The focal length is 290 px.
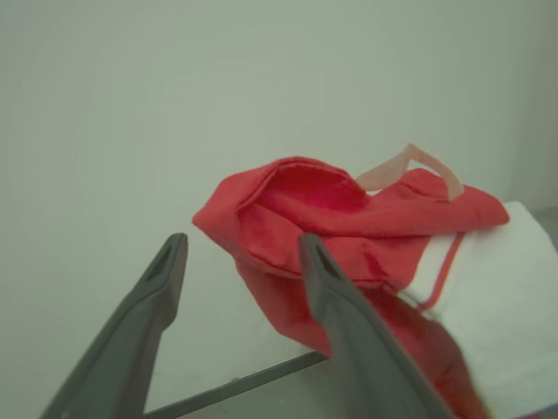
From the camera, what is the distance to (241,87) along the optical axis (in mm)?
482

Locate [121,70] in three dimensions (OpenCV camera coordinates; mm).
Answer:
(-235, -208, 391)

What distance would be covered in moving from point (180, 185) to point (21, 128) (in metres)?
0.24

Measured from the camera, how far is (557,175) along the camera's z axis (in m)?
1.09

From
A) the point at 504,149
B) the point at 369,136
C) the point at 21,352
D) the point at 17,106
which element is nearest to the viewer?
the point at 17,106

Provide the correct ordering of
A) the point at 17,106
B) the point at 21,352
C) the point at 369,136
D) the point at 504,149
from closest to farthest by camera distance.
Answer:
the point at 17,106 < the point at 21,352 < the point at 369,136 < the point at 504,149

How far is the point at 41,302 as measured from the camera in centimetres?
42.7

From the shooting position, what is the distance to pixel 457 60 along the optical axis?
2.241ft

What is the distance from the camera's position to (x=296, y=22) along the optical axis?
19.20 inches

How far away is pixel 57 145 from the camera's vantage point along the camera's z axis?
1.253 ft

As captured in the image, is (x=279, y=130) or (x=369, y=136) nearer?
(x=279, y=130)

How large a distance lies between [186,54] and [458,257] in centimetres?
45.2

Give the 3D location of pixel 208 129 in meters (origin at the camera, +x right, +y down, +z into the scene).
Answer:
(-0.123, -0.139, 0.480)

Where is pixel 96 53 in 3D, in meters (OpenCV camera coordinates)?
(-0.262, -0.224, 0.369)

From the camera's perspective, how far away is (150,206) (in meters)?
0.47

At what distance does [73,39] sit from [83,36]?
0.01m

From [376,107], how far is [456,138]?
0.29m

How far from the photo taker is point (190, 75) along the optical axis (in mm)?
439

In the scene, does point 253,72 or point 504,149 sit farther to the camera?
point 504,149

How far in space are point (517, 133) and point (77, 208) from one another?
1158 millimetres

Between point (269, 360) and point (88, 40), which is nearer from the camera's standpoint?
point (88, 40)

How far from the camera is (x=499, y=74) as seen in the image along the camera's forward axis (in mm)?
766
